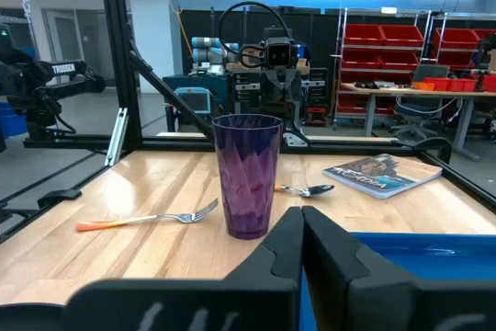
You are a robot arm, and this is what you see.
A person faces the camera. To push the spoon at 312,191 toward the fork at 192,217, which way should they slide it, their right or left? Right
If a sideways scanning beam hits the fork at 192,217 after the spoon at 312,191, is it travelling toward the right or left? Left
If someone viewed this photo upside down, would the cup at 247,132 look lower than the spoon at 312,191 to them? Yes
